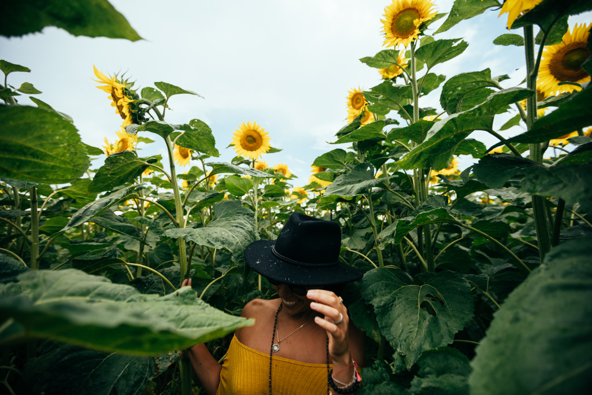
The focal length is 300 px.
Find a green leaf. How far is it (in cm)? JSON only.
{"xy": [458, 130], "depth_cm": 73.1}
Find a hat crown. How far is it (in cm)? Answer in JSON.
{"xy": [309, 241], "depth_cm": 93.1}
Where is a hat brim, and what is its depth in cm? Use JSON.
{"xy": [293, 270], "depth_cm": 89.8}
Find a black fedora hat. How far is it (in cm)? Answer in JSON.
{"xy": [302, 253], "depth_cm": 92.6}
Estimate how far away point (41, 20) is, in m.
0.45
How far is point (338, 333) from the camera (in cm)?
74.6
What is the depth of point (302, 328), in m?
1.03
